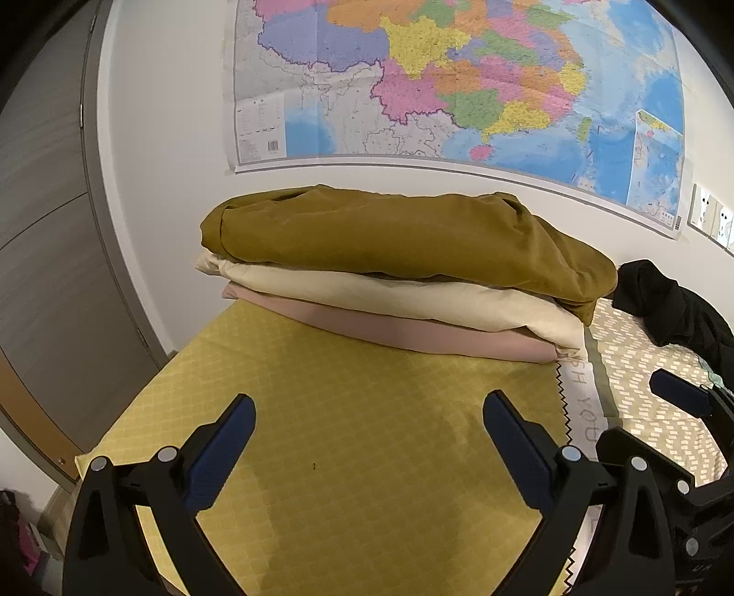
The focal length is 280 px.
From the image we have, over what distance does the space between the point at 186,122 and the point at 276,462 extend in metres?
0.767

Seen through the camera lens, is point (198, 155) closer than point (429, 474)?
No

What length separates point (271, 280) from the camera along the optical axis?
0.298m

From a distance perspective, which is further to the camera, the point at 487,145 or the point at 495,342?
the point at 487,145

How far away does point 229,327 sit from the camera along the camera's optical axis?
0.298 m

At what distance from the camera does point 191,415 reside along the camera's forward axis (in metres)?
0.202

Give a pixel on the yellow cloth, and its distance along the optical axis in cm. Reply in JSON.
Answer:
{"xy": [344, 436], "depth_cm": 19.8}

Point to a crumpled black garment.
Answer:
[674, 307]

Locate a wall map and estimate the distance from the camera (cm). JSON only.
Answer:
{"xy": [458, 83], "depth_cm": 31.5}

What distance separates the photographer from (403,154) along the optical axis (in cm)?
42.0

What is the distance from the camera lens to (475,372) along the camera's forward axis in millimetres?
246

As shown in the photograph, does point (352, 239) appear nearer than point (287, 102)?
Yes

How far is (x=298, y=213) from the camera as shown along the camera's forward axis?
0.292 meters

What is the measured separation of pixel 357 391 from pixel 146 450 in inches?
7.88

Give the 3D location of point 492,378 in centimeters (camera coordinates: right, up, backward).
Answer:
(11.6, -6.3, -24.0)

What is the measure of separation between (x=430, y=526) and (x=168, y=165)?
0.933 metres

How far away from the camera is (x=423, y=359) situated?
0.261 metres

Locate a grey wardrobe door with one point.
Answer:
[50,229]

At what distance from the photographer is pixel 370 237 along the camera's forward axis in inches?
9.40

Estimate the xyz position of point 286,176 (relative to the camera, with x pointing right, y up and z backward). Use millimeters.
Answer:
(-164, 274, -511)

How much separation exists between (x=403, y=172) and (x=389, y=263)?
28.3cm
